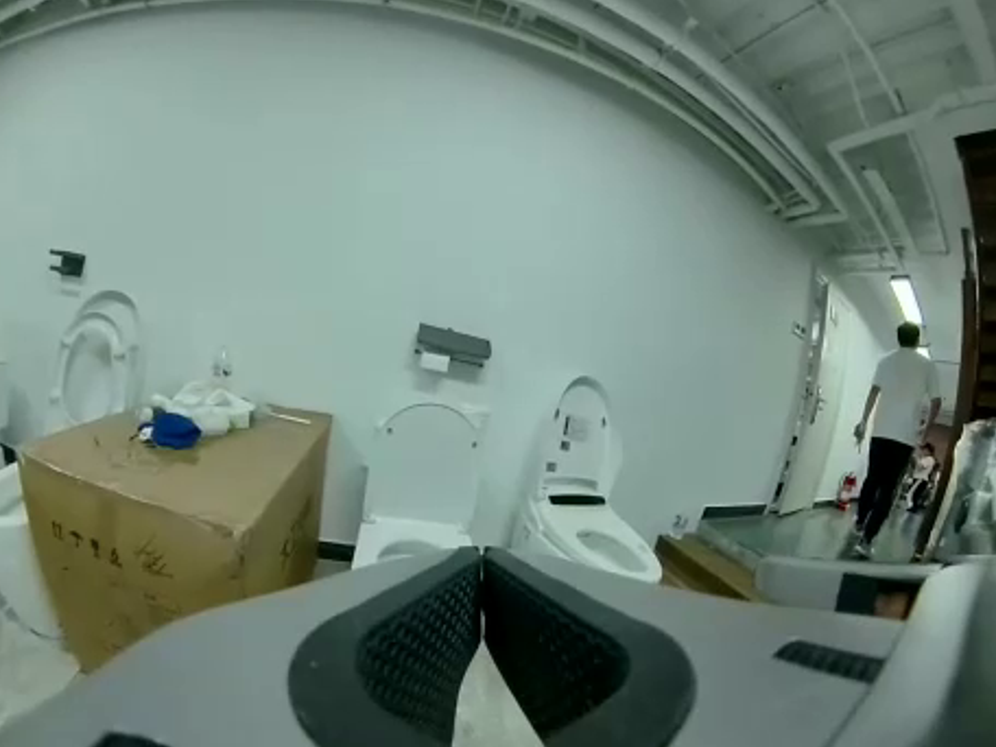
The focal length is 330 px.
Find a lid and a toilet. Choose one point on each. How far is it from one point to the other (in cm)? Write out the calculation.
Lid: pixel (582, 455), depth ≈ 139.8 cm
Toilet: pixel (420, 490), depth ≈ 102.5 cm
Difference in the image plane ≈ 64.7 cm
Depth difference = 139.8 - 102.5 = 37.3 cm
Total distance = √(difference in the image plane² + depth difference²) = √(64.7² + 37.3²) = 74.7 cm
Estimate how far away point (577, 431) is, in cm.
139.8
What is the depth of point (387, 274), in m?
1.191
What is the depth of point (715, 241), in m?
1.593
